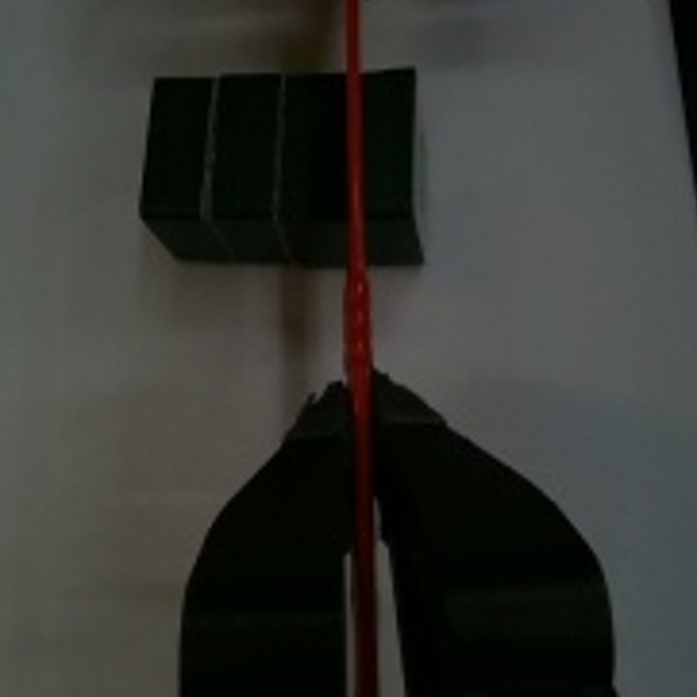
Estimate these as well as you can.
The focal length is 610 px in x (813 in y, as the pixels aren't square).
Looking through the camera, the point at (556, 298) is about 22.2 centimeters away.
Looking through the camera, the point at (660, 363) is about 21.6 centimeters away.
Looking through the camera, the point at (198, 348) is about 22.8 centimeters away.
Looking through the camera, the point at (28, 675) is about 21.2 centimeters away.
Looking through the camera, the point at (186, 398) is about 22.5 centimeters away.
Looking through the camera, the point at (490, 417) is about 21.6 centimeters away.
